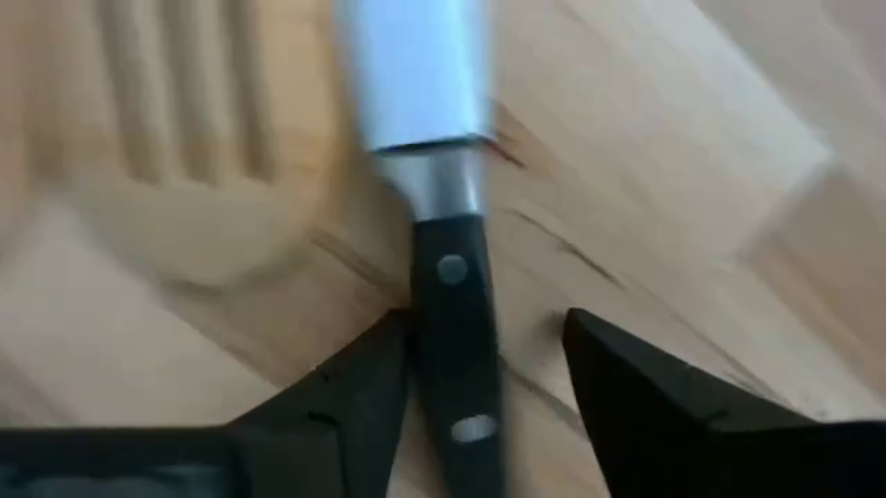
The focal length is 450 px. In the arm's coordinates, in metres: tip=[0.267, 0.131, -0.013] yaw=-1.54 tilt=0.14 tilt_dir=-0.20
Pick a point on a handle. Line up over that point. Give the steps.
Handle: at (457, 340)
Where the gripper would land: (496, 323)
Offset right in the picture ≈ -0.010 m
Offset up in the picture ≈ 0.001 m
Picture right, in the arm's axes = (cos(yaw), sin(yaw)) = (cos(-1.54), sin(-1.54)) = (0.031, -1.000)
Picture up, in the arm's axes = (-sin(yaw), cos(yaw)) = (1.000, 0.031)
Move = offset right × picture right + offset up × picture up = -0.010 × (0.031, -1.000) + 0.001 × (1.000, 0.031) = (0.001, 0.010) m
Goal = tip + move = (0.267, 0.131) + (0.001, 0.010) = (0.268, 0.141) m
Length of the move = √(0.001² + 0.010²) = 0.010 m
Already lined up (within 0.02 m)? 0.010 < 0.02, so yes
